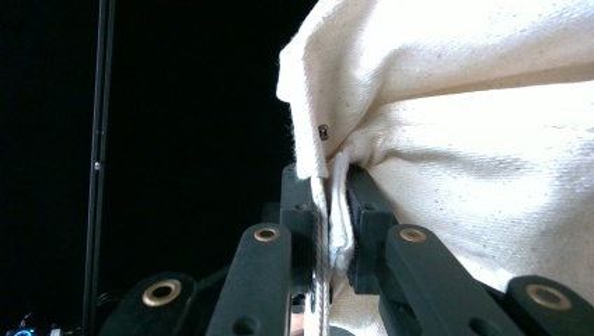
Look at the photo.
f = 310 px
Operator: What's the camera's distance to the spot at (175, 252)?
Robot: Approximately 115.6cm.
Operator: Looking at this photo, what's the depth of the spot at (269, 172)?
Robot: I'd say 123.1cm.
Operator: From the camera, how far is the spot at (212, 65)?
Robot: The depth is 103.2cm.
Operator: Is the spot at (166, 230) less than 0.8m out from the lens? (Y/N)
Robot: N
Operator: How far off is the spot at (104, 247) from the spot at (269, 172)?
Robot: Roughly 63.2cm in a straight line.
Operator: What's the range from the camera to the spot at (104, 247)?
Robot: Somewhere near 102.7cm.
